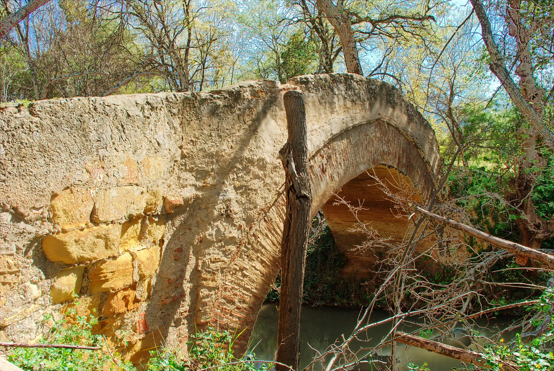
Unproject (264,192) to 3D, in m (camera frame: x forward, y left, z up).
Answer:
(3.42, 0.10, -0.06)

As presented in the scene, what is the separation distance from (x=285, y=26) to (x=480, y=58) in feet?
21.2

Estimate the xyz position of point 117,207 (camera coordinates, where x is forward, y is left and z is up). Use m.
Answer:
(2.44, 0.97, -0.14)

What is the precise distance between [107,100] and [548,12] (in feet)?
23.3

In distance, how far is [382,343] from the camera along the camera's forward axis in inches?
121

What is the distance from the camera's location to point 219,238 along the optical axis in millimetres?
3074

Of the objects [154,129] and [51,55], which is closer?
[154,129]

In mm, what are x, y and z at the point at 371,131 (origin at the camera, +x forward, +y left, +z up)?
(4852, -1138, 646)

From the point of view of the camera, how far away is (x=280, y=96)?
137 inches

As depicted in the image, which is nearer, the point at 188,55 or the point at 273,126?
the point at 273,126

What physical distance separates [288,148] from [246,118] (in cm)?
52

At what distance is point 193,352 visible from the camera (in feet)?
9.21

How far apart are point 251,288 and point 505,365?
183cm

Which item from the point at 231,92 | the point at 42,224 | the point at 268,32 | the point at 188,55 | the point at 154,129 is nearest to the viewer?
the point at 42,224

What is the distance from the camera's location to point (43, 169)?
2.08m

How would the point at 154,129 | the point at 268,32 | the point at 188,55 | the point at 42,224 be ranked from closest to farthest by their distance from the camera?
the point at 42,224 → the point at 154,129 → the point at 188,55 → the point at 268,32

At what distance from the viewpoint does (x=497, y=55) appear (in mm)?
6457

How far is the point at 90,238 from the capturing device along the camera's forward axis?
2.31 m

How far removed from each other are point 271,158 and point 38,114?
1845 millimetres

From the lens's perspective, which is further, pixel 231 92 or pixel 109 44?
pixel 109 44

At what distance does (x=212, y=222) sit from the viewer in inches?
120

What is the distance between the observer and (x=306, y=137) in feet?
9.83

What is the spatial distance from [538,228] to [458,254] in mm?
1482
